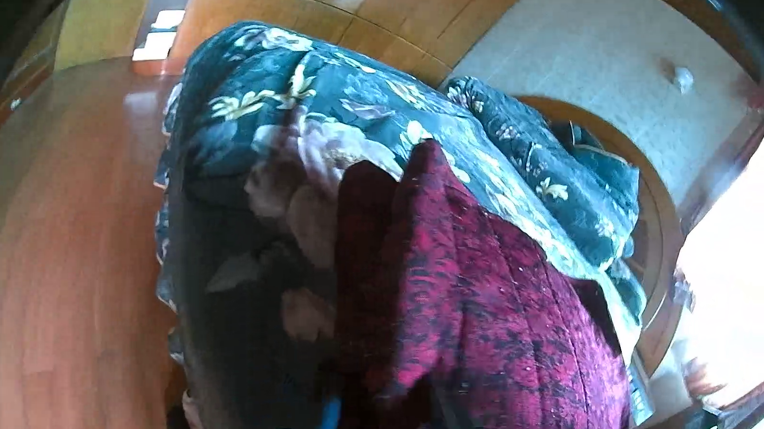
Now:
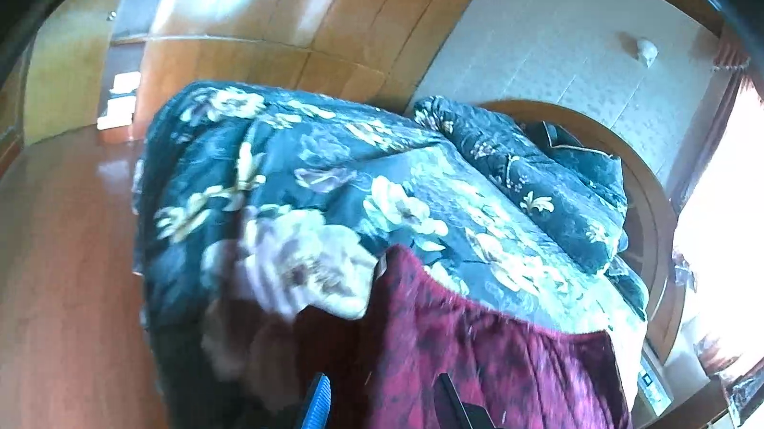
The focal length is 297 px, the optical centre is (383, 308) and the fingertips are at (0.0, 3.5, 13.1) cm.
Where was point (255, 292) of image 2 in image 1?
[302, 161]
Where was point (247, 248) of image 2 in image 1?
[299, 131]
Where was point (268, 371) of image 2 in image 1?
[305, 220]
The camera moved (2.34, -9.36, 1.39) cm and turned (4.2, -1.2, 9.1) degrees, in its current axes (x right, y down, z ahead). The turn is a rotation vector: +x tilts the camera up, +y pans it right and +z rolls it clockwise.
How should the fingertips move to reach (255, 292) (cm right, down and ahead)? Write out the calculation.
Same point in image 1: (302, 161)
Lens distortion: too large to triangulate
Estimated depth: about 25.6 cm
Right of the camera: about -11.8 cm
Down from the camera: about -1.5 cm
From the fingertips = (right, down, depth) - fingertips = (-11.8, -1.5, 25.6) - (0.0, 3.5, 13.1) = (-11.8, -5.0, 12.5) cm
Would the fingertips close on that exact spot? no
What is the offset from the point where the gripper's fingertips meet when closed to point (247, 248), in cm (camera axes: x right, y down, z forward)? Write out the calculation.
Same point in image 1: (299, 131)
Lens distortion: too large to triangulate
Estimated depth: about 27.5 cm
Right of the camera: about -13.8 cm
Down from the camera: about -6.1 cm
From the fingertips = (right, down, depth) - fingertips = (-13.8, -6.1, 27.5) - (0.0, 3.5, 13.1) = (-13.8, -9.6, 14.4) cm
Would the fingertips close on that exact spot? no
